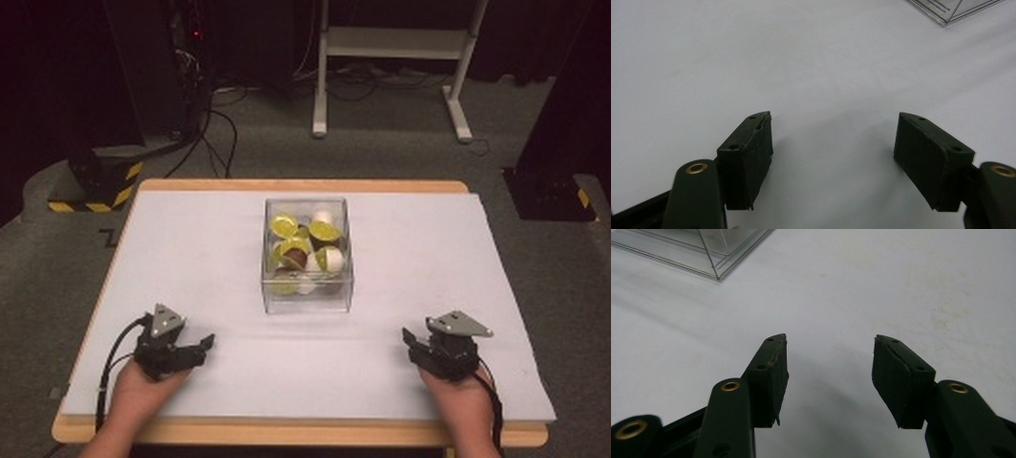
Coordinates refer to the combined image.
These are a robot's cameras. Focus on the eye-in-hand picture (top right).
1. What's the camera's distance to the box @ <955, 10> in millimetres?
152 mm.
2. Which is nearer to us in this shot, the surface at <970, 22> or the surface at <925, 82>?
The surface at <925, 82>.
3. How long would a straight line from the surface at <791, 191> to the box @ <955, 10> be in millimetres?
170 mm.
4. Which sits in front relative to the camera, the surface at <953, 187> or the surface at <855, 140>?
The surface at <953, 187>.
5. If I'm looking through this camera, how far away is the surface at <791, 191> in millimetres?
102 mm.
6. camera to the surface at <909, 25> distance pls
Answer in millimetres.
163 mm.
